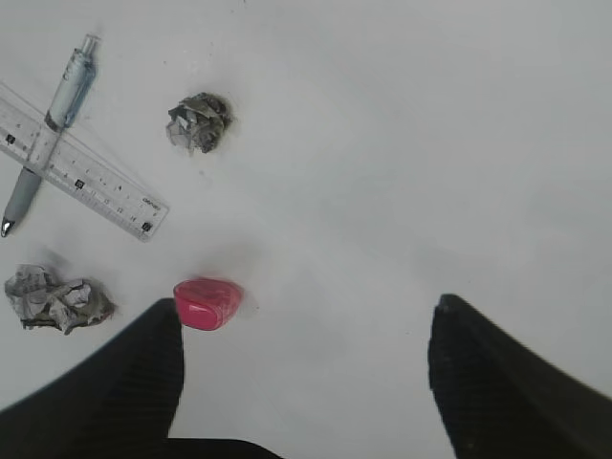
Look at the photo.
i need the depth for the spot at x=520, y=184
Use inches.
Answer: about 10.9 in
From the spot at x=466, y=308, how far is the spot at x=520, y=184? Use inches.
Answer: about 7.6 in
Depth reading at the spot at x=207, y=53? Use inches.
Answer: about 11.3 in
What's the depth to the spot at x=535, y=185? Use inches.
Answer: about 10.8 in
